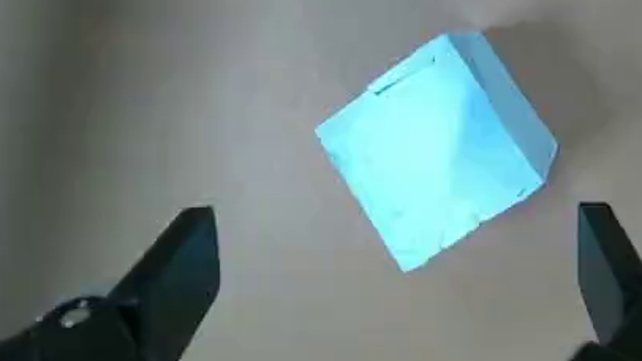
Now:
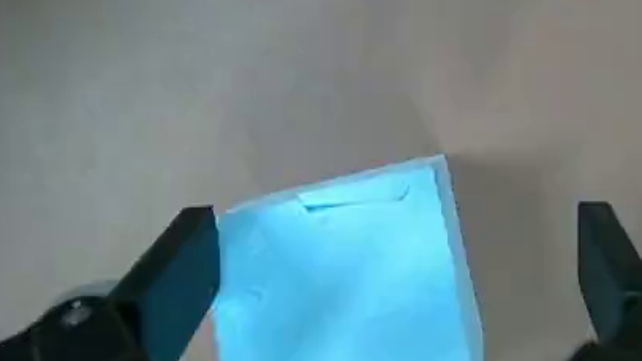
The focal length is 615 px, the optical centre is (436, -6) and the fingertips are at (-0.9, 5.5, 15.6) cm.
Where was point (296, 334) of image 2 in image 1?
[404, 184]
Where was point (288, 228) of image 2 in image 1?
[369, 110]
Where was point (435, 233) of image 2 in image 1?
[467, 85]
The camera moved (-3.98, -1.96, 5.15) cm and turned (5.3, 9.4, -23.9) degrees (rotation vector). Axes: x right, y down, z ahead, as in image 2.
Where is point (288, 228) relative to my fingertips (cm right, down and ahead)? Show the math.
In image 1: (369, 110)
Lens distortion: small
Without the rotation = (369, 110) rotated by (-5.3, -9.4, 23.9) degrees = (208, 113)
Disparity in y = 113 - 228 = -115 px
Pixels from centre = 113 - (-6) = 119 px
Depth = (focal length * move down - pixels from centre * move ahead) / disparity = (615 * (-1.96) - 119 * 5.15) / (-115) = (-1205.4 - 612.85) / (-115) = -1818.25 / (-115) = 15.8 cm
Right of the camera = (x - centre x) * depth / focal length = (288 - 436) * 15.8 / 615 = -3.8 cm
Down from the camera = (y - centre y) * depth / focal length = (228 - (-6)) * 15.8 / 615 = 6.0 cm
Offset = (right, down, depth) - fingertips = (-3.8, 6.0, 15.8) - (-0.9, 5.5, 15.6) = (-2.9, 0.5, 0.2) cm
Between the fingers? maybe
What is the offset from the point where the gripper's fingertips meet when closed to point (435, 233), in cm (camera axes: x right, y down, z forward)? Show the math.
In image 1: (467, 85)
Lens distortion: small
Without the rotation = (467, 85) rotated by (-5.3, -9.4, 23.9) degrees = (315, 128)
Disparity in x = 315 - 435 = -120 px
Pixels from centre = 315 - 436 = -121 px
Depth = (focal length * move right - pixels from centre * move ahead) / disparity = (615 * (-3.98) - (-121) * 5.15) / (-120) = (-2447.7 - (-623.15)) / (-120) = -1824.55 / (-120) = 15.2 cm
Right of the camera = (x - centre x) * depth / focal length = (435 - 436) * 15.2 / 615 = 0.0 cm
Down from the camera = (y - centre y) * depth / focal length = (233 - (-6)) * 15.2 / 615 = 5.9 cm
Offset = (right, down, depth) - fingertips = (0.0, 5.9, 15.2) - (-0.9, 5.5, 15.6) = (0.9, 0.4, -0.4) cm
Between the fingers? yes
